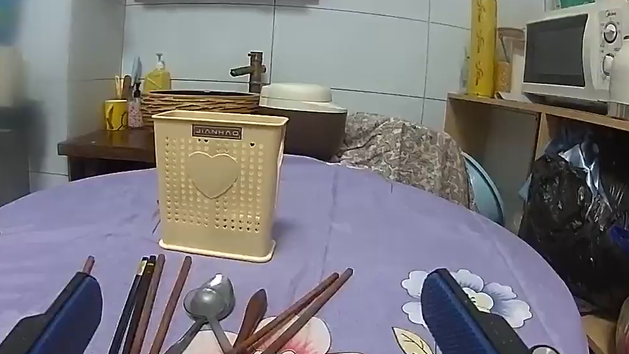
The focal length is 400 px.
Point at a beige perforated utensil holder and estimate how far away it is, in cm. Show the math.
Pixel: (219, 164)
Edges: (158, 181), (277, 189)
Size in the image = sqrt((277 - 158)^2 + (189 - 181)^2) = 119 px
Physical size ≈ 13.1 cm
Distance = focal length * physical size / size in the image = 400 * 13.1 / 119 = 44.0 cm
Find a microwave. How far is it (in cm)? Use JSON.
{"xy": [573, 44], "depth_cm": 73.3}
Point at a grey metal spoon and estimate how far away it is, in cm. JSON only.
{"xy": [212, 300], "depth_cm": 32.1}
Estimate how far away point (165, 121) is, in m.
0.41
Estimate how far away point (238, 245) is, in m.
0.43
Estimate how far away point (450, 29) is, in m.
1.35
